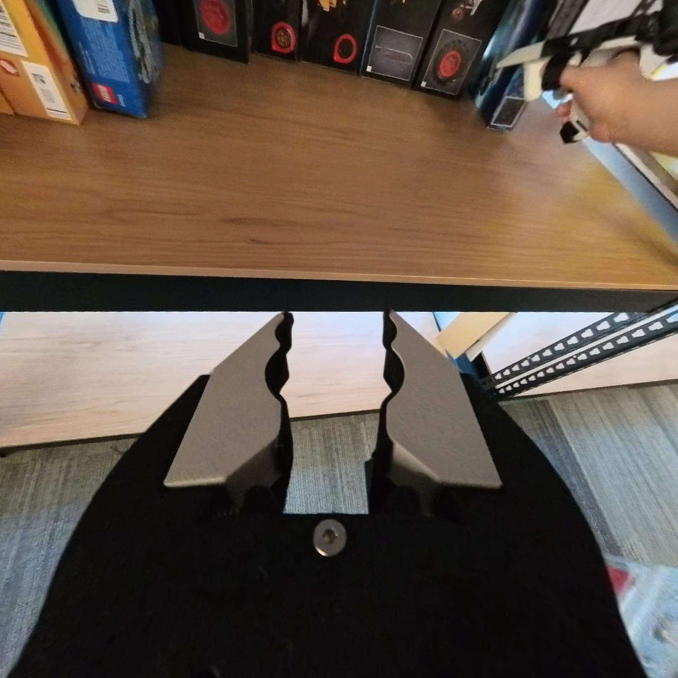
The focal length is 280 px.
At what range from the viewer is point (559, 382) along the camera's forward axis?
3.397ft

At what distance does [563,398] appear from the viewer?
1.099 meters

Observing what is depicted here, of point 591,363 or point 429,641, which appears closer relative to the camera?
point 429,641

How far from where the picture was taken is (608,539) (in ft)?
2.902

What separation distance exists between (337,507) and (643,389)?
142.0 cm

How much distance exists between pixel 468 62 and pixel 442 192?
281mm

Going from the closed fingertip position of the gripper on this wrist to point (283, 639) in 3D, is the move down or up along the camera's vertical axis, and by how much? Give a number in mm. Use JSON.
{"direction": "down", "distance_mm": 56}

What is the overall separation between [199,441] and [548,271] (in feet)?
1.282

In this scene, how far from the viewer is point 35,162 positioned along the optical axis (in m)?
0.231

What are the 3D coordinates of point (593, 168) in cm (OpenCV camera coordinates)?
(43.9, -29.4, 49.1)

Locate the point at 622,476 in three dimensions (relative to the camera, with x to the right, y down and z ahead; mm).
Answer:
(997, 485, 1001)

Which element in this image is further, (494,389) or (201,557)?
(494,389)

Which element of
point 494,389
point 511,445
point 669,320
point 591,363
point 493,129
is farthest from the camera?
point 494,389

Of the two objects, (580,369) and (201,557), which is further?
(580,369)

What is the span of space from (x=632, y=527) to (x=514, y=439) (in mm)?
1374

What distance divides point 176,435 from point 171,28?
51.5cm

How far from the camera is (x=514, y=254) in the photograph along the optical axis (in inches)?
12.91

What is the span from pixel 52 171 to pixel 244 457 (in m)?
0.314

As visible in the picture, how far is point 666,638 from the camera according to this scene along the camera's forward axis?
0.640 m

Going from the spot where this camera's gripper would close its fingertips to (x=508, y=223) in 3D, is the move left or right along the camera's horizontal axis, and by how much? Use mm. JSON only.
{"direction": "right", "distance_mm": 212}

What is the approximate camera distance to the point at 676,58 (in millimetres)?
311

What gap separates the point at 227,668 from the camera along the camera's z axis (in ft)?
0.123

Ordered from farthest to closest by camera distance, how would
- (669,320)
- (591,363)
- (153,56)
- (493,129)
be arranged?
(591,363) > (669,320) > (493,129) > (153,56)

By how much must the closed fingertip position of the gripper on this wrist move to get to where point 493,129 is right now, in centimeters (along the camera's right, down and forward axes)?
(25.6, -33.3, 31.9)

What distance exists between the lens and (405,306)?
0.322m

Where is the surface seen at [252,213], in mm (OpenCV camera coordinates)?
(-80, -116, 262)

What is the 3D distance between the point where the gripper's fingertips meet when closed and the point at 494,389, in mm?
953
